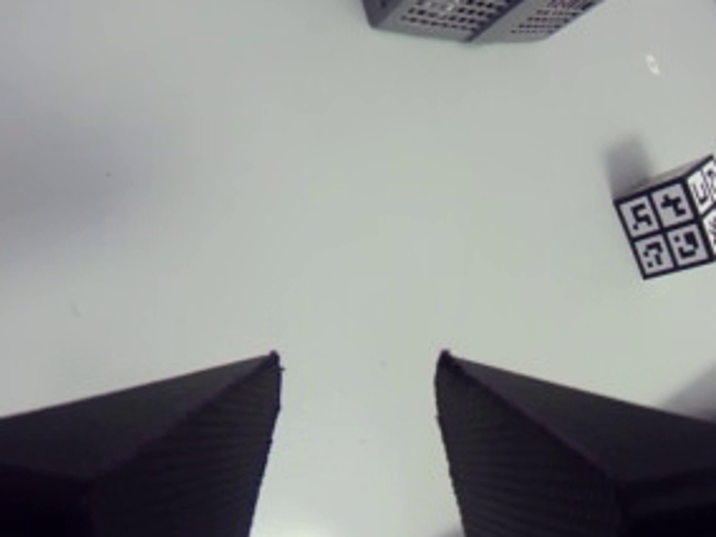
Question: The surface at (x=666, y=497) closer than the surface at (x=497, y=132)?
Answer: yep

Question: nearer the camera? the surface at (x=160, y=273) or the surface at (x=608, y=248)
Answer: the surface at (x=160, y=273)

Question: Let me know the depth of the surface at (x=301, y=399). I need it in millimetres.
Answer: about 240 millimetres

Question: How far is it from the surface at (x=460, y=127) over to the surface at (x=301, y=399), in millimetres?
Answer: about 172 millimetres

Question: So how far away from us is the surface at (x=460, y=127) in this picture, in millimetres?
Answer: about 309 millimetres

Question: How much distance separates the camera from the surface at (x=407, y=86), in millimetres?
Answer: about 298 millimetres

